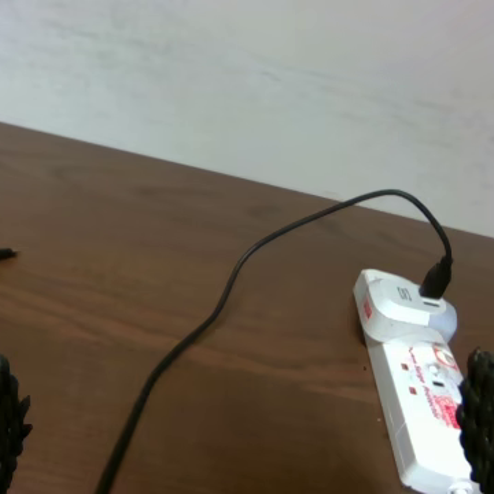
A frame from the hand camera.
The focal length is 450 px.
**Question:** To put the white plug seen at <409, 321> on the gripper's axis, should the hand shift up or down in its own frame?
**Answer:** down

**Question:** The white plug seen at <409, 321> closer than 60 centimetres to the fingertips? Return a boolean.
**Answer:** true

